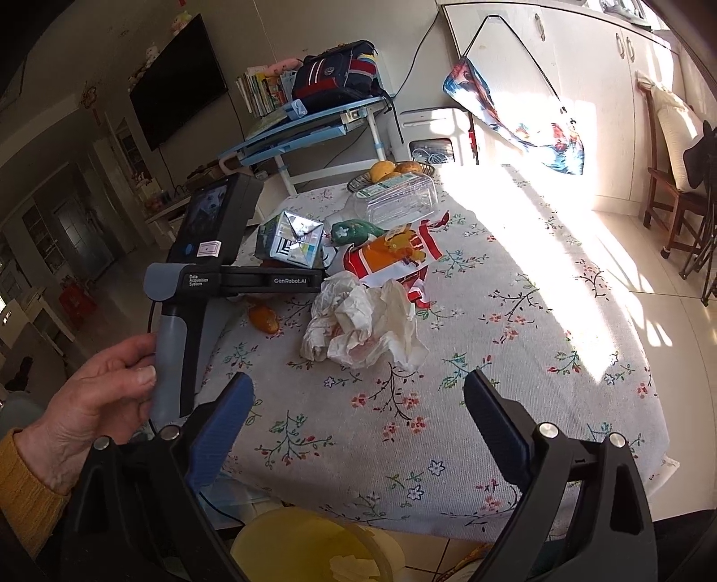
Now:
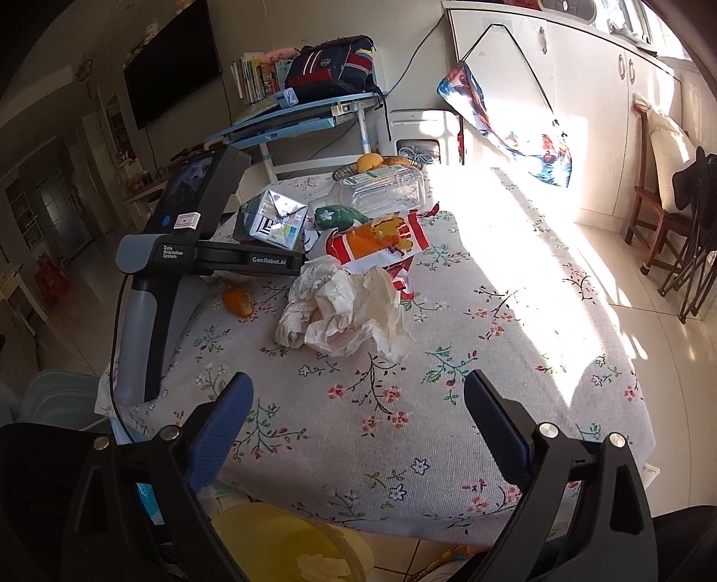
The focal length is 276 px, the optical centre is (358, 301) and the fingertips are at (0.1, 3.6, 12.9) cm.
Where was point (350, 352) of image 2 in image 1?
[369, 364]
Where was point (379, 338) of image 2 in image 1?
[396, 350]
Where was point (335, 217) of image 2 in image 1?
[350, 233]
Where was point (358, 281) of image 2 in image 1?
[376, 294]
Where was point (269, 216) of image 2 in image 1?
[287, 236]
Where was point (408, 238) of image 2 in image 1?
[420, 249]
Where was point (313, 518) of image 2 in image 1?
[340, 518]
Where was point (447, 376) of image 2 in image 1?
[462, 381]
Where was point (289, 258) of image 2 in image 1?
[309, 277]
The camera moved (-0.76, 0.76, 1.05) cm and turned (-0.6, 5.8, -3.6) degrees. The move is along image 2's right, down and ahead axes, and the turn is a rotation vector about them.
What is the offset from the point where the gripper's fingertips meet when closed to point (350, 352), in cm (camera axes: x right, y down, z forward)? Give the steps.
In image 1: (369, 364)
Lens distortion: too large to triangulate
Depth by eye: about 16.1 cm
Right of the camera = (x - centre x) * depth / focal length = (350 - 358) * 16.1 / 276 = -0.5 cm
Down from the camera = (y - centre y) * depth / focal length = (352 - 301) * 16.1 / 276 = 3.0 cm
From the fingertips = (right, down, depth) - fingertips = (-0.5, 3.0, 16.1) - (0.1, 3.6, 12.9) = (-0.6, -0.6, 3.2) cm
Between the fingers? no
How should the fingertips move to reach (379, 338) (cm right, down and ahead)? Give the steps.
In image 1: (396, 350)
Lens distortion: small
With the camera's turn undone = (396, 350) rotated by (0.6, -5.8, 3.6) degrees = (365, 348)
Shift in x = 365 - 379 = -14 px
Pixels from centre = 365 - 358 = 7 px
Depth = (focal length * move right - pixels from centre * move ahead) / shift = (276 * (-0.76) - 7 * 1.05) / (-14) = (-209.76 - 7.35) / (-14) = -217.11 / (-14) = 15.5 cm
Right of the camera = (x - centre x) * depth / focal length = (379 - 358) * 15.5 / 276 = 1.2 cm
Down from the camera = (y - centre y) * depth / focal length = (338 - 301) * 15.5 / 276 = 2.1 cm
From the fingertips = (right, down, depth) - fingertips = (1.2, 2.1, 15.5) - (0.1, 3.6, 12.9) = (1.1, -1.5, 2.6) cm
Between the fingers? no
